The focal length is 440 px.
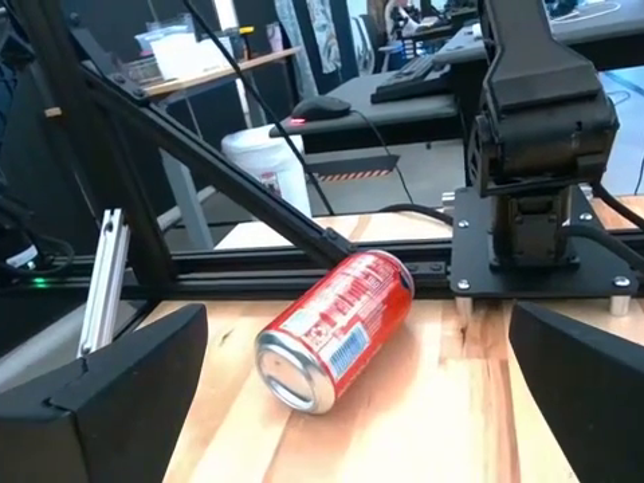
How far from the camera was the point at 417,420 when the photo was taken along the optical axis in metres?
0.262

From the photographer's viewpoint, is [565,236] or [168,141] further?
[168,141]

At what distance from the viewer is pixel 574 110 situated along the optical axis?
0.268 m

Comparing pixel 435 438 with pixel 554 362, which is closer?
pixel 554 362

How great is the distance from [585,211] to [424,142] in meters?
0.392

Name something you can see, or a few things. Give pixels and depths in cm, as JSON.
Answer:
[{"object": "red canned beverage", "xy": [337, 329], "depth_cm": 26.3}]

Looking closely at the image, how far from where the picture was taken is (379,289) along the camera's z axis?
29.4 cm

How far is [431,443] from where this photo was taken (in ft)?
0.808

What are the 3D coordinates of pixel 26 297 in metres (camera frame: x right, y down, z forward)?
(-0.372, 0.070, 0.538)

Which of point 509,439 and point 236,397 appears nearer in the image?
point 509,439

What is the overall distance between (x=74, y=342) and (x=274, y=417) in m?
2.117

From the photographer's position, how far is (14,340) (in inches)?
77.41

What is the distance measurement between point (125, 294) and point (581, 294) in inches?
16.64

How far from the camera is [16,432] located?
48 mm

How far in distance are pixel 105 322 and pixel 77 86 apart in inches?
8.13

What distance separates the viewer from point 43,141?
202.4 centimetres

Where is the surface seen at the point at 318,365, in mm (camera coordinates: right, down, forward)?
(-2, 71, 246)

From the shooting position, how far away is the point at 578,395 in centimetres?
8.3
